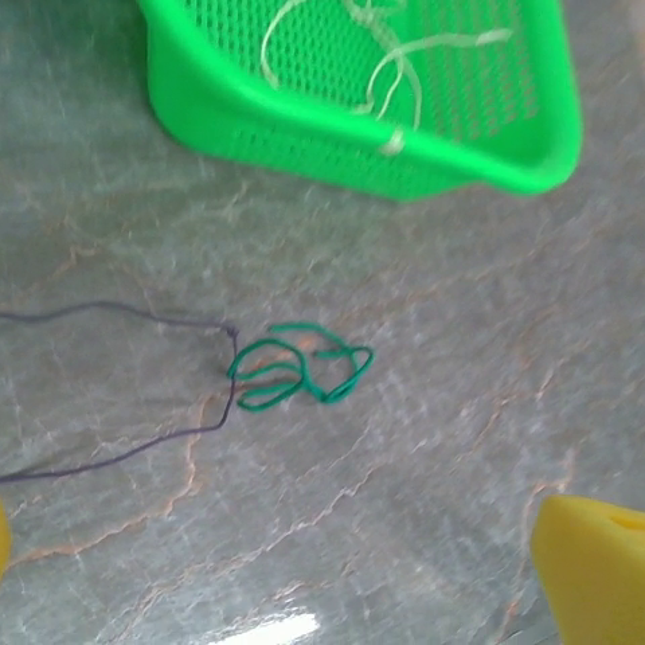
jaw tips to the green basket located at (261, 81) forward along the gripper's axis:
15.0 cm.
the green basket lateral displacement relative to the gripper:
Left: 0.4 cm.
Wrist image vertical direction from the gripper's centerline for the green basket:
Up.
